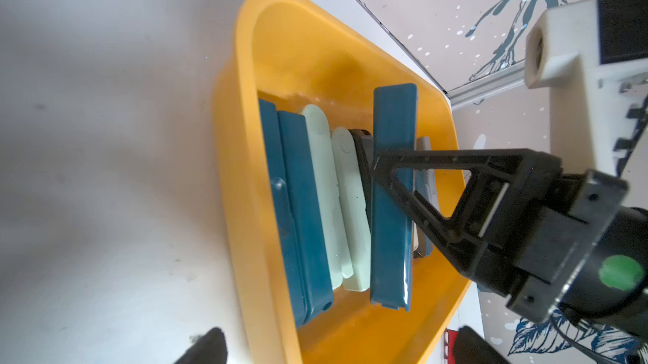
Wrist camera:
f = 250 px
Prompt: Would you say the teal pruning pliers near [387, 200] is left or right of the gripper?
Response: right

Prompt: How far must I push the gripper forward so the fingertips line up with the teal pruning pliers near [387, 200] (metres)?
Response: 0.081 metres

